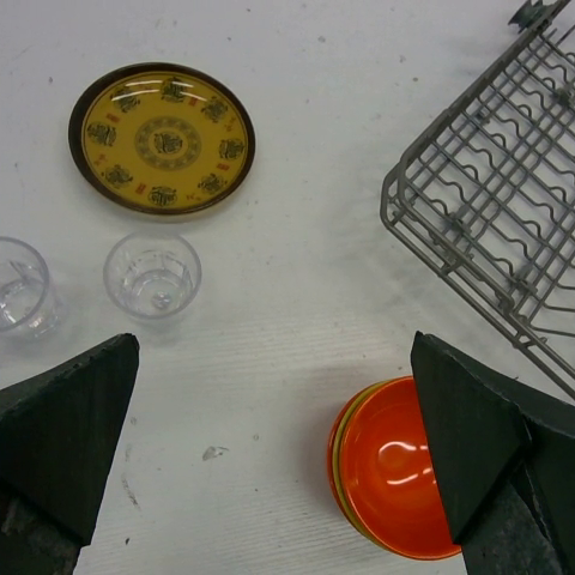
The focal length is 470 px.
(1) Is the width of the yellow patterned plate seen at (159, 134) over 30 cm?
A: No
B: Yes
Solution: A
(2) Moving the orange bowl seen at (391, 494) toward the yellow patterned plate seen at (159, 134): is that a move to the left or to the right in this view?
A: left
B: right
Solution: A
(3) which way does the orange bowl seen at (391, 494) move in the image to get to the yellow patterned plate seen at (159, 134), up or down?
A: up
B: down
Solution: A
